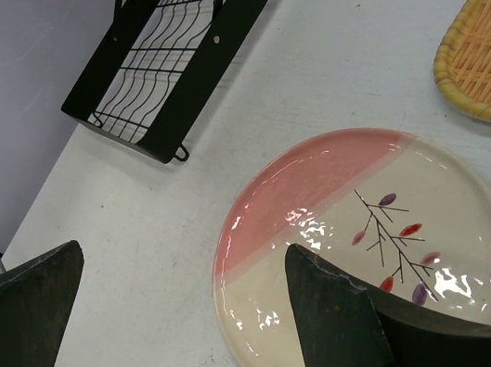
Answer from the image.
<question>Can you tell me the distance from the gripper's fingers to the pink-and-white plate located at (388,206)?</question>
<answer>About 0.173 meters</answer>
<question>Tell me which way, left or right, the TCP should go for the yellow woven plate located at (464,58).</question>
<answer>Right</answer>
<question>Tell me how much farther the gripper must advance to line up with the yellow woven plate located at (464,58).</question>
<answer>About 0.168 meters</answer>
